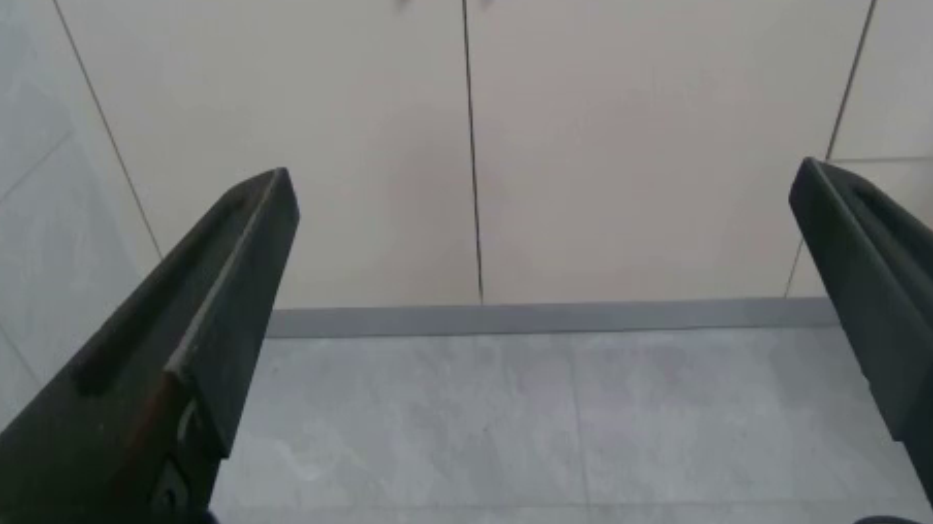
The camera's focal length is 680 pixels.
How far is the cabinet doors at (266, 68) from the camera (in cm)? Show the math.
Physical span ≈ 39.9 cm
Edges: (90, 78), (465, 57)
Span in the image = √((465 − 90)² + (78 − 57)²) = 376 px
Depth = focal length × physical span ÷ span in the image = 680 × 39.9 ÷ 376 = 72.2 cm
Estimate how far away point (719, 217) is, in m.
0.83
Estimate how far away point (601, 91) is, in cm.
72.8
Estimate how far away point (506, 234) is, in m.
0.85
